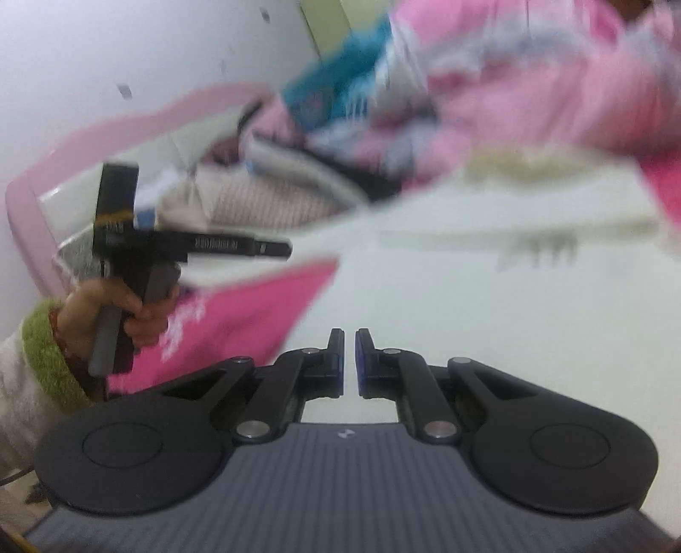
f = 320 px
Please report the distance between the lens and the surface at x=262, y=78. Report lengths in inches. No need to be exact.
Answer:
approx. 66 in
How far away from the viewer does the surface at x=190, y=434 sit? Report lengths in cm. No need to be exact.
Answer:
approx. 5 cm
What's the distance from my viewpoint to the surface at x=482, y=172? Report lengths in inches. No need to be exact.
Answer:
approx. 19 in
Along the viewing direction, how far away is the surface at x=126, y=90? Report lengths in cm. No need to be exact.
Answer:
approx. 101 cm
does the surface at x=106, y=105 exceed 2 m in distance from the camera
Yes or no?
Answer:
no
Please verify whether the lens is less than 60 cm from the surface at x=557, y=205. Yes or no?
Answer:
yes
